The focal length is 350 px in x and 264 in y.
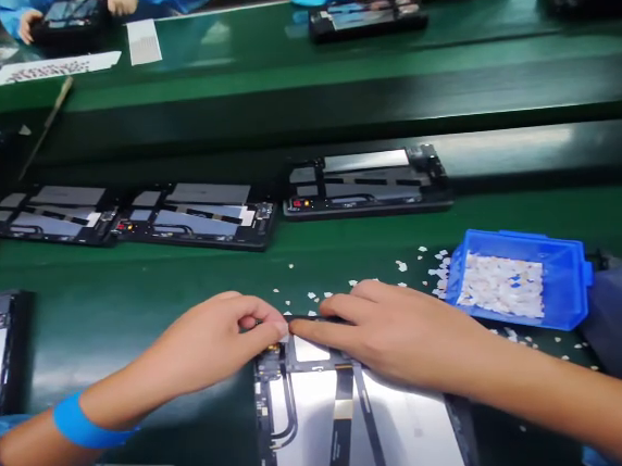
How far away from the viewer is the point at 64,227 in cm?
52.7

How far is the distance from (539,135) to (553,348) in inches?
18.49

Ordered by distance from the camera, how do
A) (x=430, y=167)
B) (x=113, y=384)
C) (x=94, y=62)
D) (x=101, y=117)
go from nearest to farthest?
(x=113, y=384)
(x=430, y=167)
(x=101, y=117)
(x=94, y=62)

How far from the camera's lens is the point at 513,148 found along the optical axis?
25.14 inches

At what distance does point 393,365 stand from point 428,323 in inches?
1.75

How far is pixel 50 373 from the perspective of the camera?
1.251ft

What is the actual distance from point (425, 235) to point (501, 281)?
4.91 inches

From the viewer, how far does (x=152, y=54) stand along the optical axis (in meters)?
0.92

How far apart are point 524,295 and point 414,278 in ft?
0.43

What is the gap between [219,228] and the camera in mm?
517

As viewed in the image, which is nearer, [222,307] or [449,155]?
[222,307]

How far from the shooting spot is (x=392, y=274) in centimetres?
48.1

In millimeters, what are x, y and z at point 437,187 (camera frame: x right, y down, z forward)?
(184, -83, 573)

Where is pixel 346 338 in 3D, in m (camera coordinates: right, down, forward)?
(0.025, 0.100, 0.238)

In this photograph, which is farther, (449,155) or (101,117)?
(101,117)

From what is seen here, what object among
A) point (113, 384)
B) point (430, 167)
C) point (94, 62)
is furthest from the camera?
point (94, 62)

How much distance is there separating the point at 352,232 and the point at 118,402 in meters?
0.41

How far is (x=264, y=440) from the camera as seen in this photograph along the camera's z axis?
0.23 metres

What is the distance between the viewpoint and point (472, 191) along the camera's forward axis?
0.57 metres

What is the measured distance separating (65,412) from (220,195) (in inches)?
17.51

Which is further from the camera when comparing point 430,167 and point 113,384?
point 430,167

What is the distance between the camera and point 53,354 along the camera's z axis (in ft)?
1.30

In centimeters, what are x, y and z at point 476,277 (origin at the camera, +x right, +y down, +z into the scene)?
(21.0, 8.0, 47.0)
